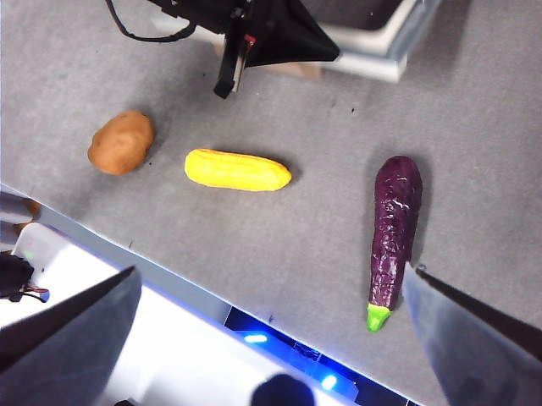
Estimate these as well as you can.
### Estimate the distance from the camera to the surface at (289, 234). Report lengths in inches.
16.9

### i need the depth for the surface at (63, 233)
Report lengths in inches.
22.3

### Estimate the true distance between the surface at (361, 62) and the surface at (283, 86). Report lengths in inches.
5.5

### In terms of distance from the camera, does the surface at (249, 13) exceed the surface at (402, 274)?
nope

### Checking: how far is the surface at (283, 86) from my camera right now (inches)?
18.4

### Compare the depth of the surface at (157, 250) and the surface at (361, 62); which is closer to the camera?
surface at (361, 62)

